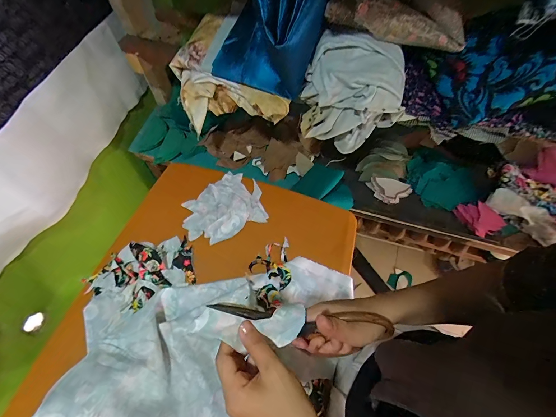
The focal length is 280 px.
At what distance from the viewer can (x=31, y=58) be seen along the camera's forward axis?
0.55 metres

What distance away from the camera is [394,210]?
0.76 metres

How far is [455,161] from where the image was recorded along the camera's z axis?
803mm

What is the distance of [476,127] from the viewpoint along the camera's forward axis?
518 mm

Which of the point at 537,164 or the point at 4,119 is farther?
the point at 537,164

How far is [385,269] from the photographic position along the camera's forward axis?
1.26m

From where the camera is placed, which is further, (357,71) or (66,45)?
(66,45)

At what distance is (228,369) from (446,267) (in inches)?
48.56

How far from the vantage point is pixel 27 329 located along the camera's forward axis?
0.73 metres

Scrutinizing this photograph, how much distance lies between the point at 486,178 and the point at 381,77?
0.49 m

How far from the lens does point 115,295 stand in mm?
529

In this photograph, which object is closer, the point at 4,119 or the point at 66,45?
the point at 4,119

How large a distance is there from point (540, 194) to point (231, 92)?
30.26 inches

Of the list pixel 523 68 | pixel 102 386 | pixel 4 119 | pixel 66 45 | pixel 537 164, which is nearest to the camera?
pixel 102 386

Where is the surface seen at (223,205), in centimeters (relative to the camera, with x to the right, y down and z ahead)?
(-12.0, -0.6, 61.8)

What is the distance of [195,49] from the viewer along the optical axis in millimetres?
550

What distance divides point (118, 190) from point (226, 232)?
1.734 ft

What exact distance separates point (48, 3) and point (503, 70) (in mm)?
850

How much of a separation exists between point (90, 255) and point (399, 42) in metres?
1.00

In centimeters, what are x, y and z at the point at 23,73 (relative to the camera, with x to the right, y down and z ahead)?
(-49.0, -26.0, 53.7)

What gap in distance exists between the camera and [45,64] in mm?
571

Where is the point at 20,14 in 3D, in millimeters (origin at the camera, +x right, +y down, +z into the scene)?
(-474, -356, 512)

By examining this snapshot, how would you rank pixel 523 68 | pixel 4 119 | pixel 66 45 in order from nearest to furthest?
pixel 523 68, pixel 4 119, pixel 66 45
